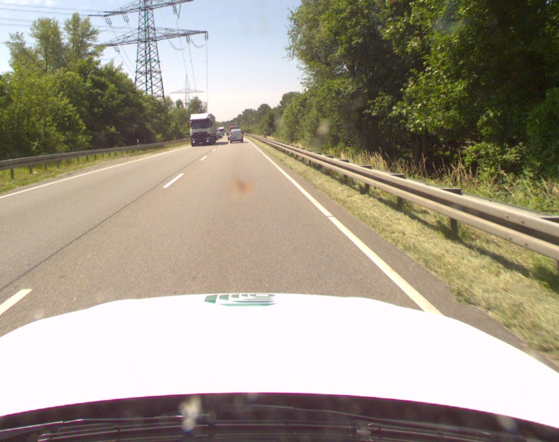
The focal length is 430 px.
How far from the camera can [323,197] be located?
995 cm

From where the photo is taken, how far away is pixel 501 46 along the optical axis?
10.5 meters

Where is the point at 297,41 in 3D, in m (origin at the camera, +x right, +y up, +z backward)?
(0.91, 8.73, -20.52)

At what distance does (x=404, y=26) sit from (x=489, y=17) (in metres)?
4.90

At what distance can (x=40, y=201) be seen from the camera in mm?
9603

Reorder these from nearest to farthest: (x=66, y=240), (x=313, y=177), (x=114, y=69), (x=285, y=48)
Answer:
(x=66, y=240) → (x=313, y=177) → (x=285, y=48) → (x=114, y=69)

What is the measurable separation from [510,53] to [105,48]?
54.3 m

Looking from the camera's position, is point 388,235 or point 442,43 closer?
point 388,235

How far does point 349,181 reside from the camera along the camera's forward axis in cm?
1213

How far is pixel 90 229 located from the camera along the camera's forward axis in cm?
675

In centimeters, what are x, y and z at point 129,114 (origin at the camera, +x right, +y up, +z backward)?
(-1834, 1247, -4976)

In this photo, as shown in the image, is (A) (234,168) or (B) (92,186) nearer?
(B) (92,186)

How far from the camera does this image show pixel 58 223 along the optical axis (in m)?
7.35

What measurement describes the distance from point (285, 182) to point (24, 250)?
8.08m

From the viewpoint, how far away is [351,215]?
317 inches

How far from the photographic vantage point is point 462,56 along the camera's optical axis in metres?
11.8

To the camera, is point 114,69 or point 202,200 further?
point 114,69

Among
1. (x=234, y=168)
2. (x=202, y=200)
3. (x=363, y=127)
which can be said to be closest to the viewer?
(x=202, y=200)

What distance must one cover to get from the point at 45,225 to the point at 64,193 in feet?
14.4

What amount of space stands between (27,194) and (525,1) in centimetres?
1274

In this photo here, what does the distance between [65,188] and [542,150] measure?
12.5m

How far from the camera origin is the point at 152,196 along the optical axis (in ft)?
33.4

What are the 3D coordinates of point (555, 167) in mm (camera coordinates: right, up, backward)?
(6005, 1236, -10200)
